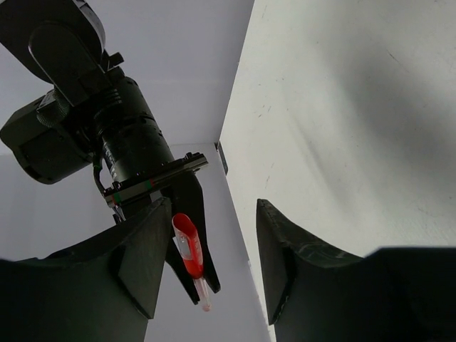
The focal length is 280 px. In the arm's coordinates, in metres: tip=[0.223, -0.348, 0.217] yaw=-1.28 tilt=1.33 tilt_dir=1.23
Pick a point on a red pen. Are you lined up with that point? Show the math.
Red pen: pixel (187, 238)
Spot straight below the gripper: (212, 205)
Error right in the picture ≈ 0.005 m, ignoring height (the point only appears left of the landing spot because of the viewpoint)
Error up in the picture ≈ -0.015 m
Picture right, in the arm's axes = (cos(yaw), sin(yaw)) = (cos(-1.28), sin(-1.28)) = (0.287, -0.958)
Picture up, in the arm's axes = (-sin(yaw), cos(yaw)) = (0.958, 0.287)
Move = error right * picture right + error up * picture up = 0.005 * (0.287, -0.958) + (-0.015) * (0.958, 0.287) = (-0.013, -0.009) m
Goal = tip + move = (0.223, -0.348) + (-0.013, -0.009) = (0.210, -0.357) m
Distance to move = sqrt((-0.013)^2 + (-0.009)^2) = 0.016 m
Lined up (within 0.02 m)? 0.016 < 0.02, so yes
